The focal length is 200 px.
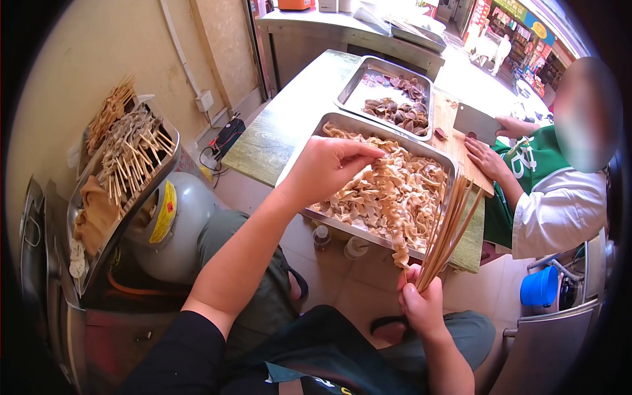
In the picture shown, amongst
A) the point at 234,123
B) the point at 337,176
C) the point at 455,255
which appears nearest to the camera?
the point at 337,176

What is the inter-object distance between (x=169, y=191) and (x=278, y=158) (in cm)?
25.9

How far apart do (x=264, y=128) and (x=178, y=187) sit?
26.3 centimetres

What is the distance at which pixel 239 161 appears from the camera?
1.406ft

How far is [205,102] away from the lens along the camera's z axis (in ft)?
2.721

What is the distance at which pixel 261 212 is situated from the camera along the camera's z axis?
26.3cm

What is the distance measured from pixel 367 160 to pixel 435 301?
9.29 inches

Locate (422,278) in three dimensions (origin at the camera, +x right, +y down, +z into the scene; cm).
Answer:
(15.9, 12.3, 24.4)

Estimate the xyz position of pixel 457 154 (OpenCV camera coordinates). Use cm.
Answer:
(38.6, -10.7, 43.2)

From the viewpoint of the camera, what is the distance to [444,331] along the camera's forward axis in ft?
0.727

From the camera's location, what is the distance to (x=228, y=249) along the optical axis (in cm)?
26.9

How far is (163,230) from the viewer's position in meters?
0.337

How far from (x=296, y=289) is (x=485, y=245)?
2.532ft

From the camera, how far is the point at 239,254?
260mm

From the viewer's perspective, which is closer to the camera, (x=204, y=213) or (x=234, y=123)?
(x=204, y=213)

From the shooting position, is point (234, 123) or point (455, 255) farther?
point (234, 123)

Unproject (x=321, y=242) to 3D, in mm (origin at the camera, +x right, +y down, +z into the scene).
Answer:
(32, 178, 733)

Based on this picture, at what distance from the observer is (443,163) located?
40.1 cm

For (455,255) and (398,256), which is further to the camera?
(455,255)

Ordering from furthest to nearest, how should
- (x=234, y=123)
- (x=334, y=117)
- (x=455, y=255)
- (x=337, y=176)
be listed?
(x=234, y=123) → (x=334, y=117) → (x=455, y=255) → (x=337, y=176)

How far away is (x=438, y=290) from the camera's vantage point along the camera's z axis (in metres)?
0.238

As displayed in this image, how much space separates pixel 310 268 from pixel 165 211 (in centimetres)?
64.5

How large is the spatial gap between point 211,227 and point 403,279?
0.365 meters
